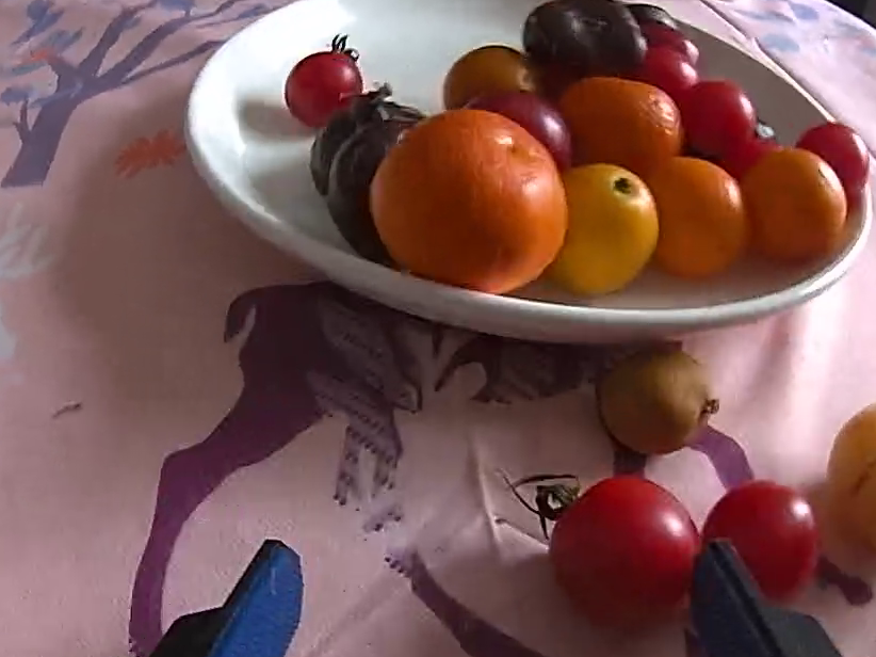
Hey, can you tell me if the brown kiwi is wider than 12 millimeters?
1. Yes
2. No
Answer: 1.
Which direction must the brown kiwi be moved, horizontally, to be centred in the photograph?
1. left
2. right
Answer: 1.
